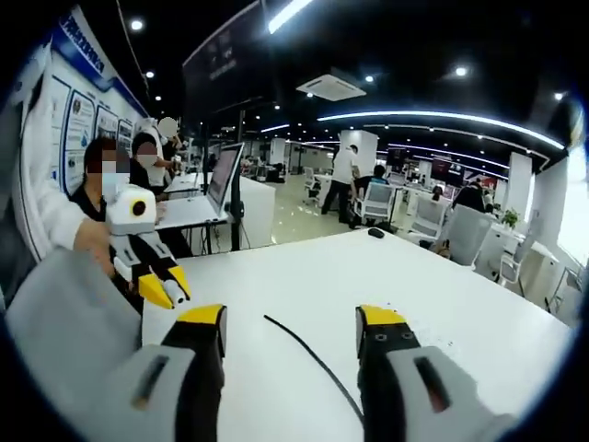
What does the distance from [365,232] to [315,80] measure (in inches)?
107.16

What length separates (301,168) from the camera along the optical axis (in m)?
5.296

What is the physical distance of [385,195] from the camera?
2499mm

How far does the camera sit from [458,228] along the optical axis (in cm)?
103.4

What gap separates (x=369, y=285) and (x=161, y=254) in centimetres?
56.1

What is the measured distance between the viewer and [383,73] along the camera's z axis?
7.054 ft

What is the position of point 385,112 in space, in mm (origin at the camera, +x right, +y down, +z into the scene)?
(2082, -2472, 3539)

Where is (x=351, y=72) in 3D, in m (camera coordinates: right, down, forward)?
(0.925, -2.397, 2.325)

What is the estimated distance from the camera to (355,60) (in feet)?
6.608

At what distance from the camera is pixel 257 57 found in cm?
37.3

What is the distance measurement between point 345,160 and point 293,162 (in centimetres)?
211.9

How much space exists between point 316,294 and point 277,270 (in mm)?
159

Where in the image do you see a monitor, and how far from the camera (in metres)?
(223, 176), 0.657 metres

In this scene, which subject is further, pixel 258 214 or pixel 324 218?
pixel 324 218

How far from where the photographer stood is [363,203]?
8.574 ft

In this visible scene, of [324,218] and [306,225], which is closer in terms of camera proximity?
[306,225]

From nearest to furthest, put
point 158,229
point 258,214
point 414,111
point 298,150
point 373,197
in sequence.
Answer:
point 158,229
point 258,214
point 373,197
point 414,111
point 298,150

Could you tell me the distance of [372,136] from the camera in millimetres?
5355
